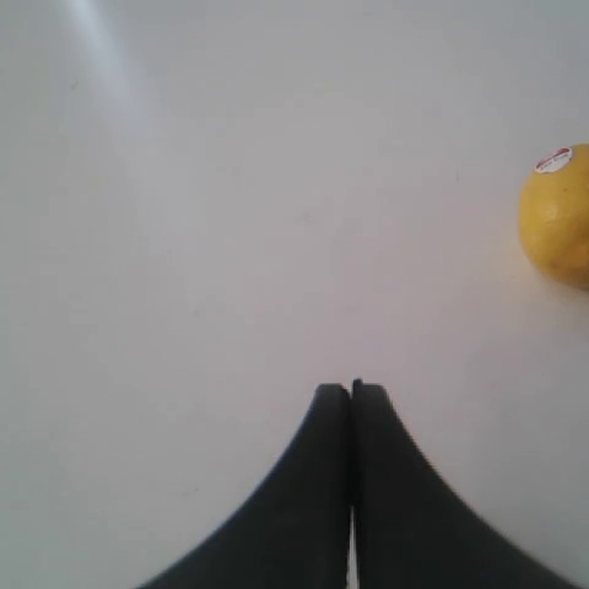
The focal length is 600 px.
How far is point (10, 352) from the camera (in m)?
0.28
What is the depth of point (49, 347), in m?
0.28
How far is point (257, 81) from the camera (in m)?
0.42
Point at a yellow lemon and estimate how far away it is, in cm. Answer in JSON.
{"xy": [587, 223], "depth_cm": 23.7}
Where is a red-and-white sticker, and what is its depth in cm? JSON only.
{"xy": [555, 162], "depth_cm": 25.5}
